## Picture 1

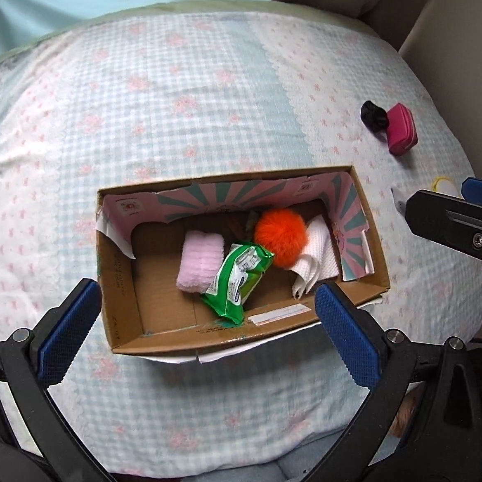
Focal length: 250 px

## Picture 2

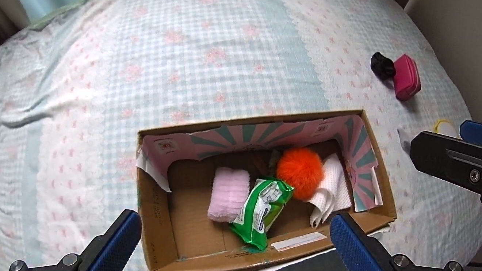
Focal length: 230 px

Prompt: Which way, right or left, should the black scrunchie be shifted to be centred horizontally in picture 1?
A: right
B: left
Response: B

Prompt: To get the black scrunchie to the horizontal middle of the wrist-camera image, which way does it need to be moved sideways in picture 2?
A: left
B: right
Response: A

